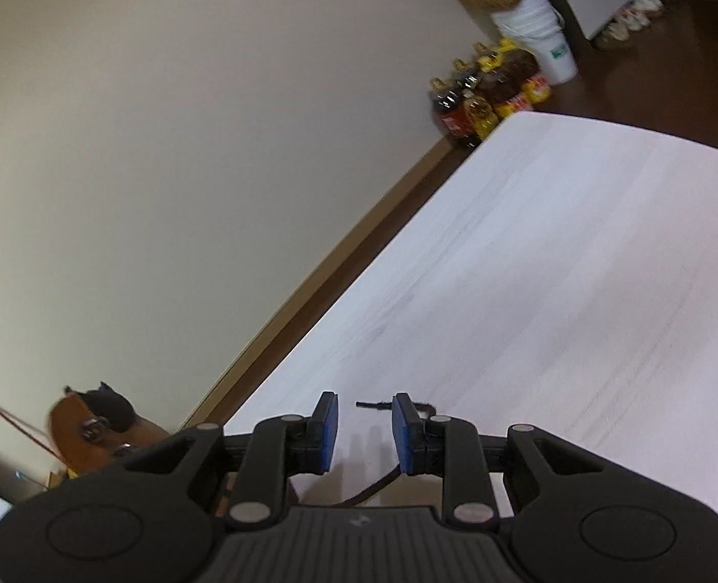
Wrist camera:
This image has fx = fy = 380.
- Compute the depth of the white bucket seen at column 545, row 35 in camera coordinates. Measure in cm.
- 136.6 cm
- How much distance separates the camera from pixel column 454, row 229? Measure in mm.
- 351 mm
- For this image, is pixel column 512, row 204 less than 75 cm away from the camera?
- yes
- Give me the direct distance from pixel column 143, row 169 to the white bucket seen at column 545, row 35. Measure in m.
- 1.882 m
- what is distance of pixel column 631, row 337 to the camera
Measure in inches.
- 7.1 in
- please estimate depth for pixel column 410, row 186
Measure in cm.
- 180.8 cm
